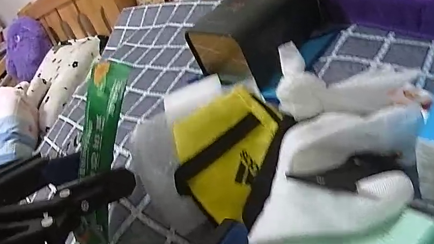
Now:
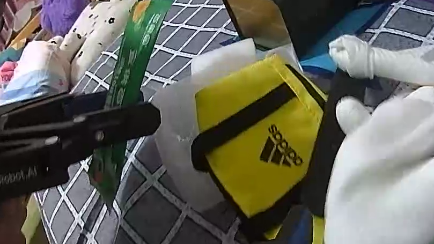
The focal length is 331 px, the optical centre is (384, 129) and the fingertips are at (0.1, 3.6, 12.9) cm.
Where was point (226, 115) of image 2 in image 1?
[200, 146]
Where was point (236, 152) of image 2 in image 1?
[213, 177]
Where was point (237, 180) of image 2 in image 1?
[217, 201]
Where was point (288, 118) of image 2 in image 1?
[256, 143]
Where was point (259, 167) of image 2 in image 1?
[235, 188]
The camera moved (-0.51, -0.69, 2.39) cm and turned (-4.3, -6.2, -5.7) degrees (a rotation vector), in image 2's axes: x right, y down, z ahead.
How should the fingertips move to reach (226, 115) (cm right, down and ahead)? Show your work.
Same point in image 1: (200, 146)
Lens distortion: too large to triangulate
Estimated depth ≈ 15.3 cm
Right of the camera ≈ -7.9 cm
Down from the camera ≈ -0.7 cm
Offset = (right, down, depth) - fingertips = (-7.9, -0.7, 15.3) - (0.1, 3.6, 12.9) = (-8.0, -4.3, 2.4) cm
If I closed now, would that point be between the fingertips? no
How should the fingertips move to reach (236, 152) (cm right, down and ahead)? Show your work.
Same point in image 1: (213, 177)
Lens distortion: too large to triangulate
Estimated depth ≈ 15.1 cm
Right of the camera ≈ -7.3 cm
Down from the camera ≈ 1.1 cm
Offset = (right, down, depth) - fingertips = (-7.3, 1.1, 15.1) - (0.1, 3.6, 12.9) = (-7.4, -2.5, 2.2) cm
If I closed now, would that point be between the fingertips? no
